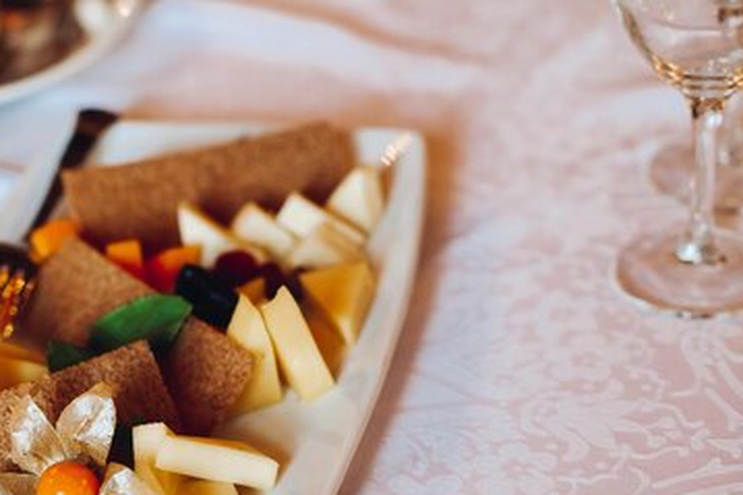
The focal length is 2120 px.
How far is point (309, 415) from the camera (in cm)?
78.4
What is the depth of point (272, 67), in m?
1.026
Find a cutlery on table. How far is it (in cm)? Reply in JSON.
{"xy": [13, 259], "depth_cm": 86.1}
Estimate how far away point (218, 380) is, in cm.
78.1
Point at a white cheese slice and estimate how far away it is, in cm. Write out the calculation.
Location: (261, 355)
Opposite edges: (243, 295), (261, 406)
Apparent size = sqrt((261 - 243)^2 + (406 - 295)^2) = 112 px
True size: about 4.2 cm
Depth = focal length * true size / apparent size = 2120 * 4.2 / 112 = 79.5 cm
